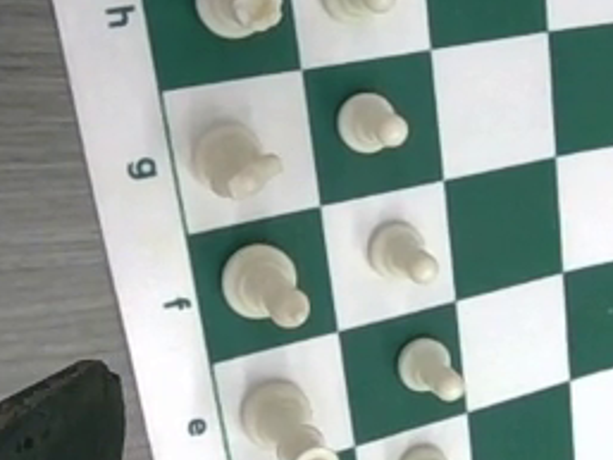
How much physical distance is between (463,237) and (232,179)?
0.084 m

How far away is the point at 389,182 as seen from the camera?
28.5 cm

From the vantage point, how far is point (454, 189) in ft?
0.955

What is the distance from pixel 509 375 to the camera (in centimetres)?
31.2

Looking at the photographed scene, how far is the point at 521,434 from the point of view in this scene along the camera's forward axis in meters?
0.320

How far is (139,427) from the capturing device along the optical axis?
280 mm

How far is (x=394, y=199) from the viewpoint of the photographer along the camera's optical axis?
11.26 inches

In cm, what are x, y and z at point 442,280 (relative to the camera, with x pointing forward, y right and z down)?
(29.7, 4.0, 1.5)

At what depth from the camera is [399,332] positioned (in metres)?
0.297

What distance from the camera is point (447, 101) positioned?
28.4 cm

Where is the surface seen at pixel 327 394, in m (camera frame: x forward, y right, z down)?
(0.295, 0.007, 0.047)

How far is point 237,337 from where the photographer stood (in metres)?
0.282

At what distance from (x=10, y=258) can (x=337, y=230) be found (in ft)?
0.272

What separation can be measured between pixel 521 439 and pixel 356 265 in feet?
0.277

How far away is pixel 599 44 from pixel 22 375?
0.598ft

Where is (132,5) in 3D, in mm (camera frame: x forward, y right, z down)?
(253, -40, -53)
